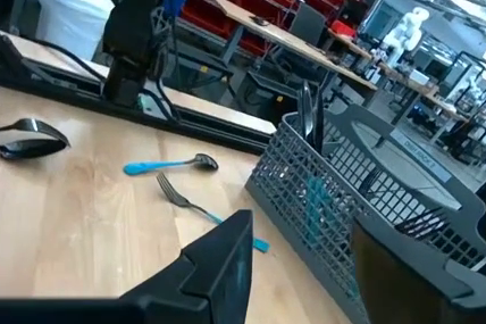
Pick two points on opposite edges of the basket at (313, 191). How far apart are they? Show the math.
Physical size ≈ 21.6 cm
Edges: (301, 257), (427, 155)
Apparent size = √((427 − 301)² + (257 − 155)²) = 162 px
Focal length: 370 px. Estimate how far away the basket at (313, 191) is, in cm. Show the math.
Distance = focal length × physical size ÷ apparent size = 370 × 21.6 ÷ 162 = 49.3 cm
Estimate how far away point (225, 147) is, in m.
0.678
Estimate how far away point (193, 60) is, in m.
2.212
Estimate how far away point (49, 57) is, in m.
0.597
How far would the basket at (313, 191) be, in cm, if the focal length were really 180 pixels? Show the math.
Distance = focal length × physical size ÷ apparent size = 180 × 21.6 ÷ 162 = 24.0 cm
